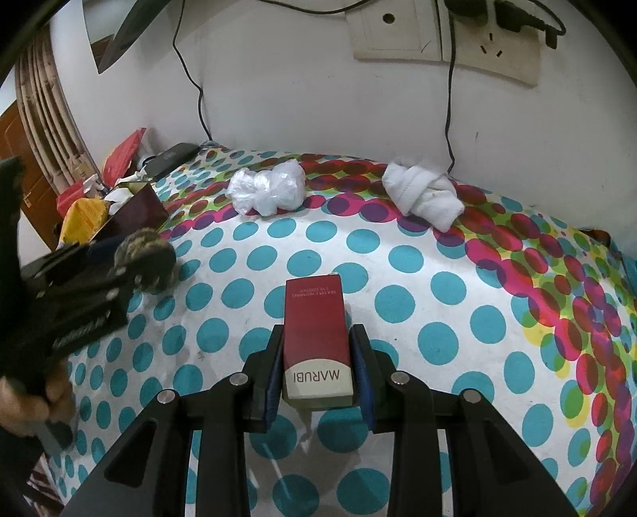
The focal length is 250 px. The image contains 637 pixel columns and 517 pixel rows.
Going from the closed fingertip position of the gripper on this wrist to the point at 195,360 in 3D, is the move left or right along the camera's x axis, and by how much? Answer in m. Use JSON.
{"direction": "left", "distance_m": 0.078}

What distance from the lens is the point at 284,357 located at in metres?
0.095

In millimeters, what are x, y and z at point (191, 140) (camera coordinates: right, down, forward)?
(-263, -270, 410)

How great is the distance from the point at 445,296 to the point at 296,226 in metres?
0.124

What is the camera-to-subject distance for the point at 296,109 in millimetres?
248

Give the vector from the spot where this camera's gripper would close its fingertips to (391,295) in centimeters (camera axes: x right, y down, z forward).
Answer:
(4.2, -2.2, 0.9)

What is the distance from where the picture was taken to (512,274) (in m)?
0.128

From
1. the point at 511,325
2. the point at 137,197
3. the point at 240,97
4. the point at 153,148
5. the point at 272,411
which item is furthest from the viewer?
the point at 153,148

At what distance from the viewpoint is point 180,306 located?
0.537 feet

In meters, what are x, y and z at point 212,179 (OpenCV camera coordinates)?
(-0.144, -0.123, 0.297)

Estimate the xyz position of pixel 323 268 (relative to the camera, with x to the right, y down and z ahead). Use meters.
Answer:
(0.004, -0.001, 0.162)

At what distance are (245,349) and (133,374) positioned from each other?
0.098m

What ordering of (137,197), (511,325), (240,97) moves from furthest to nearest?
(240,97)
(137,197)
(511,325)

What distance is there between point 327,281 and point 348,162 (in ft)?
0.598

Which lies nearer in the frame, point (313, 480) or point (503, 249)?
point (313, 480)

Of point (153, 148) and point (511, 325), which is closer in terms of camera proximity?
point (511, 325)

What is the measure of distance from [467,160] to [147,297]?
1.050 ft

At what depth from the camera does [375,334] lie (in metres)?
0.125

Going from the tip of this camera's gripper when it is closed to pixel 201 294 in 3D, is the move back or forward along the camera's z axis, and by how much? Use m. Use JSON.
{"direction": "forward", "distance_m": 0.038}

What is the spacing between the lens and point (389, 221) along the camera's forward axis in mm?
180

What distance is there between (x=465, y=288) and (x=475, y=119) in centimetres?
15.2

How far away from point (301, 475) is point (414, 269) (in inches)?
5.25

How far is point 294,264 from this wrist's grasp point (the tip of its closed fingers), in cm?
5.9

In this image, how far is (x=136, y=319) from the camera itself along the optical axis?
0.536ft

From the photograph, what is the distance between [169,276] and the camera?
16.7 centimetres

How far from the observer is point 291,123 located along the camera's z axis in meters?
0.268

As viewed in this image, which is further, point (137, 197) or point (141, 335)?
point (137, 197)
